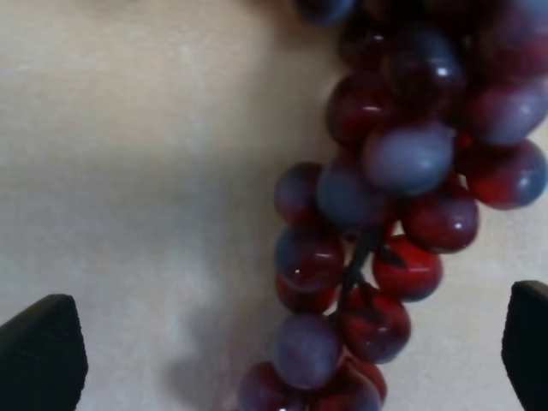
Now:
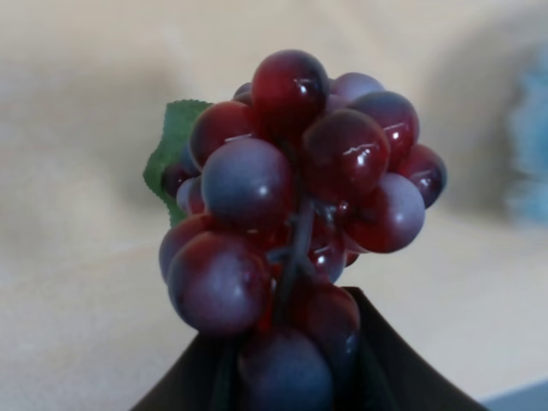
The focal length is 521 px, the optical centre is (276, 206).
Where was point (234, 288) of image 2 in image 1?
moved
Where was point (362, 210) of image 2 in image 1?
moved
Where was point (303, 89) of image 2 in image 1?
moved
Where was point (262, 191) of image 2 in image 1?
moved
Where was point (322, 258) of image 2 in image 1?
moved
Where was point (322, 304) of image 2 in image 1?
moved
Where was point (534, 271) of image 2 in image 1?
out of view
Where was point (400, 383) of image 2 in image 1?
on the gripper
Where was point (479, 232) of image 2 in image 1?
out of view
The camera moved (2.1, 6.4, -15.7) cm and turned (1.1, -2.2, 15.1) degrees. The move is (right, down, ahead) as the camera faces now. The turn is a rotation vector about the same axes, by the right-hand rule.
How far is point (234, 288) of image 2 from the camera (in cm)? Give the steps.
Match in image 1: it moved, so can't triangulate
Depth ≈ 9.1 cm
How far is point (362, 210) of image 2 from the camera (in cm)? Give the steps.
Match in image 1: it moved, so can't triangulate
Depth ≈ 11.3 cm
